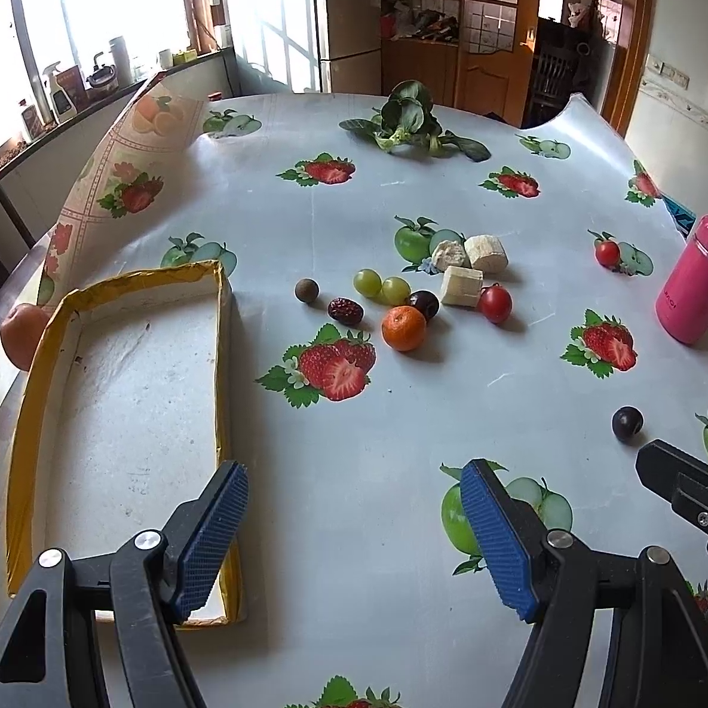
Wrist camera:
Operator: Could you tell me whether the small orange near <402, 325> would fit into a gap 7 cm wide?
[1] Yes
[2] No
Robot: 1
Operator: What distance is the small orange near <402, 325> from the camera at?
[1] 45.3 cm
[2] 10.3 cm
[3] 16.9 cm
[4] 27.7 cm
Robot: 4
